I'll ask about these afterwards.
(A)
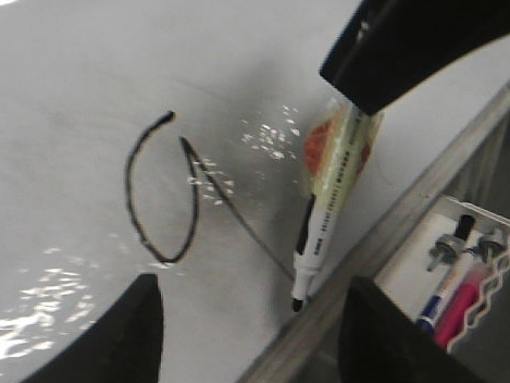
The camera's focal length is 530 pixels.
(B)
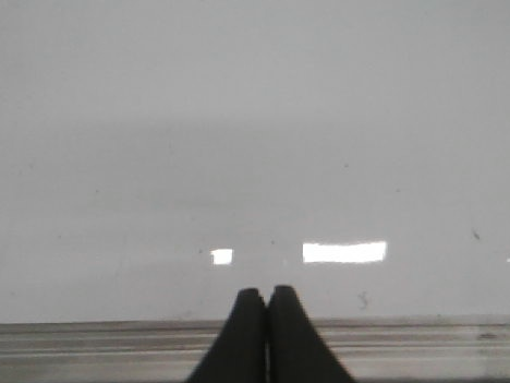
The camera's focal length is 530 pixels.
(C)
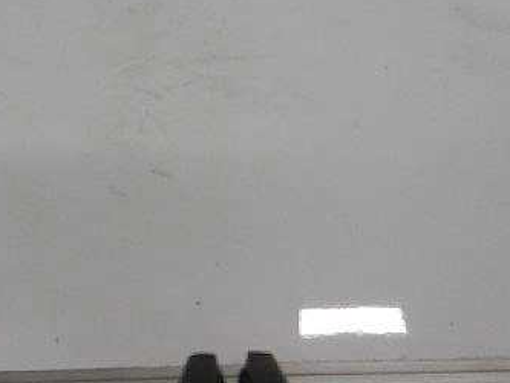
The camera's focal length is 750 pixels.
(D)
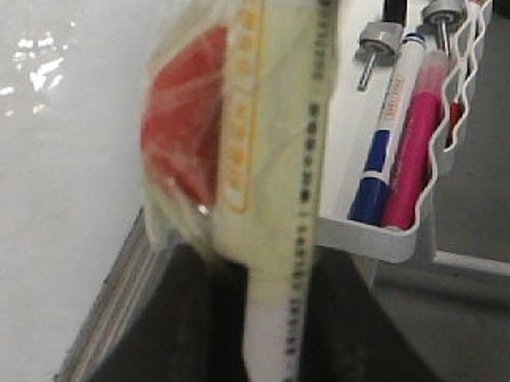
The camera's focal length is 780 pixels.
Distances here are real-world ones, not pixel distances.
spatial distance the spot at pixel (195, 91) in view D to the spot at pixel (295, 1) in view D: 29 mm
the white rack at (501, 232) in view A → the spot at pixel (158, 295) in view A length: 519 mm
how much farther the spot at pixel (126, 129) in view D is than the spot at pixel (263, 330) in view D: 113 mm
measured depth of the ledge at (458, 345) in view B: 160 mm
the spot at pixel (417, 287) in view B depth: 164 mm
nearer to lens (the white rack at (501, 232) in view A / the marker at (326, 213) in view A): the marker
